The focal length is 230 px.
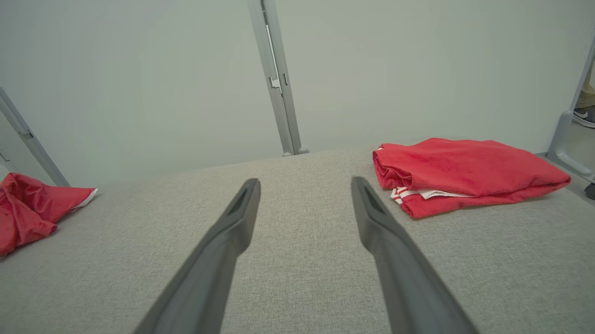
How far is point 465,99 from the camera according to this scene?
28.24 inches

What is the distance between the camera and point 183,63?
682 mm

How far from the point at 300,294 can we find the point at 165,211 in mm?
276

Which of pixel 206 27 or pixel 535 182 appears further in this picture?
pixel 206 27

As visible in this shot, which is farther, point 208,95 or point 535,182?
point 208,95

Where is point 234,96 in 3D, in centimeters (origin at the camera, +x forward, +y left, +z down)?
(72.7, 20.0, -22.2)

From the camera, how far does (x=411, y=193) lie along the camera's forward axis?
0.945 ft

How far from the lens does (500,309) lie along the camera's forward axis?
181 millimetres

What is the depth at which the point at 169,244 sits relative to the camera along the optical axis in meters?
0.305

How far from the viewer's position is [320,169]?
41.5 centimetres

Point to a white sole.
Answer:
[583, 123]

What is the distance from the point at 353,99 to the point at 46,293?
0.782 metres

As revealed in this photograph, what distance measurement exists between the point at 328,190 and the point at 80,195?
505 mm

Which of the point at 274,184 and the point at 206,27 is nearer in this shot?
the point at 274,184

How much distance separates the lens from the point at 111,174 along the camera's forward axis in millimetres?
885

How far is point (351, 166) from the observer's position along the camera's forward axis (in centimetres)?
40.2

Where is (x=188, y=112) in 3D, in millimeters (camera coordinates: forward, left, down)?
(756, 358, -178)

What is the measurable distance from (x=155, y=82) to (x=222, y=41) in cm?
26.1
